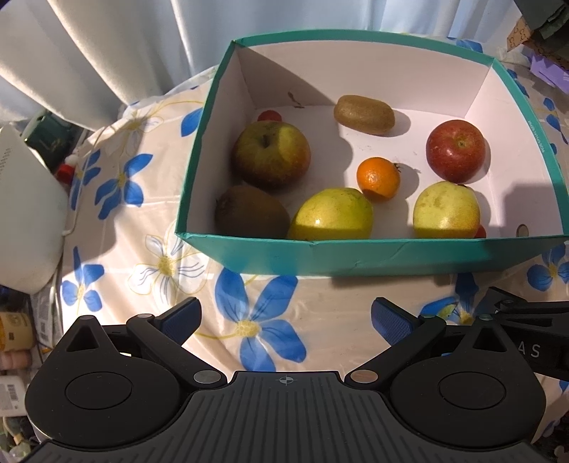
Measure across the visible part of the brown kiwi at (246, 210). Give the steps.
Actual span ≈ 5.7 cm
Opposite edges: (215, 209), (288, 213)
Apparent span = √((288 − 215)² + (213 − 209)²) = 73 px
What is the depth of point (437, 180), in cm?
24.2
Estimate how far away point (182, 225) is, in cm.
14.7
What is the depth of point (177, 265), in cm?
25.0
